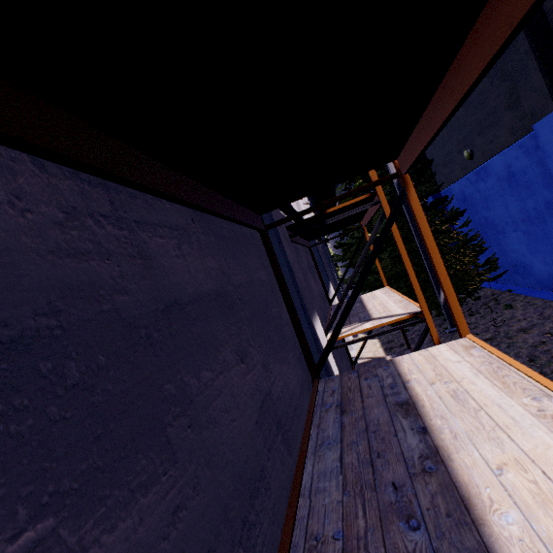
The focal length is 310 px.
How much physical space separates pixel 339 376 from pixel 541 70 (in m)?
8.62

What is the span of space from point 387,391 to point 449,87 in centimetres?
247

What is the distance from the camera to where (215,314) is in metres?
2.05

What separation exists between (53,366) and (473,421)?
237 cm

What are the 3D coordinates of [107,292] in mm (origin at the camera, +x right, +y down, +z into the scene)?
(-657, 60, 1215)

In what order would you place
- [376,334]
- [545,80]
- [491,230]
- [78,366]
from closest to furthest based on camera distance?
[78,366], [376,334], [545,80], [491,230]

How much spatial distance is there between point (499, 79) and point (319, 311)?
29.4 ft

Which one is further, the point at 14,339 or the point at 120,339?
the point at 120,339

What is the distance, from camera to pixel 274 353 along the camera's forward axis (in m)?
2.94

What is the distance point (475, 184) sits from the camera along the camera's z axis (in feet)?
41.6

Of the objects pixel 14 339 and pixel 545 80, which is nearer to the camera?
pixel 14 339

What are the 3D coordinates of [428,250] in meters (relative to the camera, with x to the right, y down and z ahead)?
(1.78, -0.31, 3.61)

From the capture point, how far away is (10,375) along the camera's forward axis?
0.81m

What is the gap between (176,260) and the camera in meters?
1.80

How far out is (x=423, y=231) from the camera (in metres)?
3.52

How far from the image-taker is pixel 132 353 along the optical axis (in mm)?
1235

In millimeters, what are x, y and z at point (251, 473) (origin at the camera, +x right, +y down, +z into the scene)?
(-139, 1113, 1799)

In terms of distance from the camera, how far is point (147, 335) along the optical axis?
4.45 feet

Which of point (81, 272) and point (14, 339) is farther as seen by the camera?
point (81, 272)

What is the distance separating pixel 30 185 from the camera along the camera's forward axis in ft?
3.43

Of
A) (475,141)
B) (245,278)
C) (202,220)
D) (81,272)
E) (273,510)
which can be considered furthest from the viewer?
(475,141)

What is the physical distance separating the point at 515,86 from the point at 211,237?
35.2 feet

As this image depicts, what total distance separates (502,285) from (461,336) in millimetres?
12466
